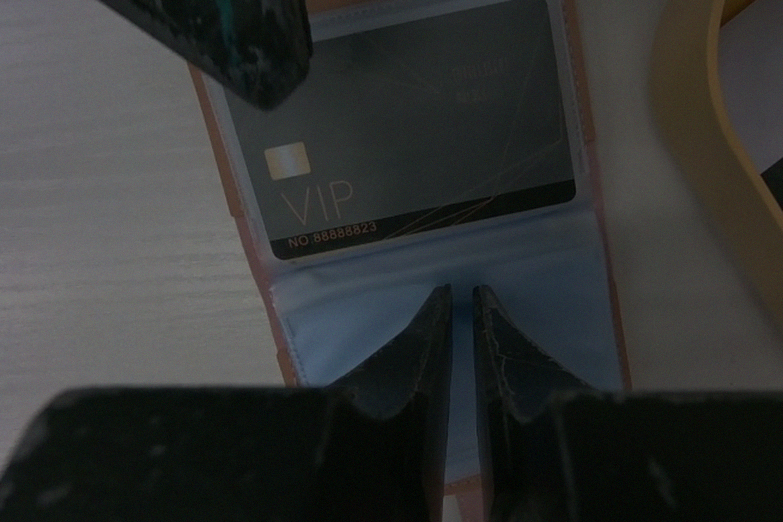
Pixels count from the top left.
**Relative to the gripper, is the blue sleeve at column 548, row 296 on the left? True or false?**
false

